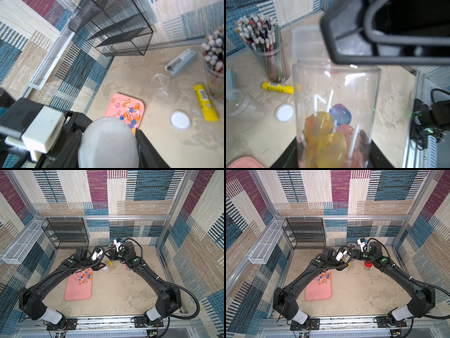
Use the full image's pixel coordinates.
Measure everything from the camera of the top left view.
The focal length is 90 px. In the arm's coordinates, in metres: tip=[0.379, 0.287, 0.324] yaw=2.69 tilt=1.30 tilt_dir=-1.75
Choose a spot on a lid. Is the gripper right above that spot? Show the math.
Lid: pixel (107, 148)
Spot straight below the gripper: (109, 136)
Gap right in the image ≈ 0.009 m (as if seen from straight overhead; perspective puts the point's pixel left of the landing spot)
Gap up in the image ≈ -0.012 m
Image right, in the arm's axes = (cos(yaw), sin(yaw)) = (cos(2.69), sin(2.69)) = (-0.900, 0.436)
Image up, in the arm's axes = (-sin(yaw), cos(yaw)) = (-0.436, -0.900)
Move = gap right × image right + gap up × image up = 0.009 × (-0.900, 0.436) + (-0.012) × (-0.436, -0.900) = (-0.003, 0.015) m
New position = tip + move = (0.379, 0.287) + (-0.003, 0.015) = (0.376, 0.302) m
Length of the move = √((-0.003)² + 0.015²) = 0.015 m
Lined up (within 0.02 m)? 0.015 < 0.02, so yes
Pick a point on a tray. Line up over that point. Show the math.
Tray: pixel (121, 97)
Spot straight below the gripper: (109, 136)
Gap right in the image ≈ -0.185 m (as if seen from straight overhead; perspective puts the point's pixel right of the landing spot)
Gap up in the image ≈ 0.268 m
Image right, in the arm's axes = (cos(yaw), sin(yaw)) = (cos(2.69), sin(2.69)) = (-0.900, 0.436)
Image up, in the arm's axes = (-sin(yaw), cos(yaw)) = (-0.436, -0.900)
Move = gap right × image right + gap up × image up = -0.185 × (-0.900, 0.436) + 0.268 × (-0.436, -0.900) = (0.050, -0.322) m
New position = tip + move = (0.379, 0.287) + (0.050, -0.322) = (0.429, -0.035) m
Length of the move = √(0.050² + (-0.322)²) = 0.326 m
Lined up before the move (within 0.02 m)? 0.326 ≥ 0.02, so no
